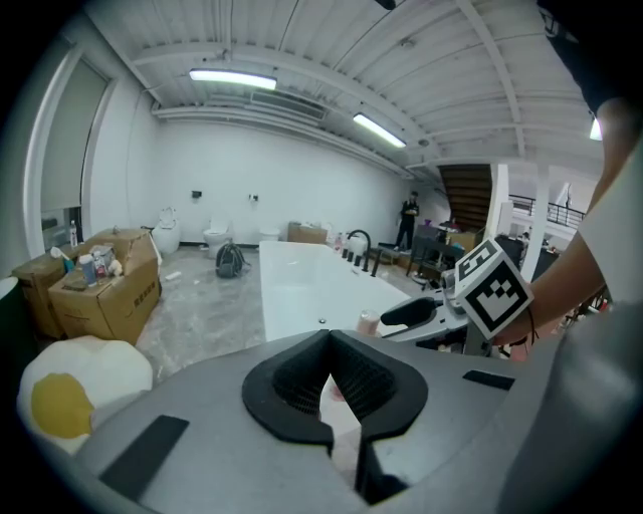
**Please compare the surface at [280, 160] and the surface at [237, 268] and say which is nearer to the camera. Reply in plain English.**
The surface at [237, 268].

**Distance, the surface at [280, 160] to the surface at [252, 327]? (Unit: meters) No need to be exact. Reply in plain English.**
They're about 3.1 m apart.

**Camera-wise, the surface at [380, 240] or the surface at [455, 250], which is closer? Reply in plain English.**
Closer: the surface at [455, 250]

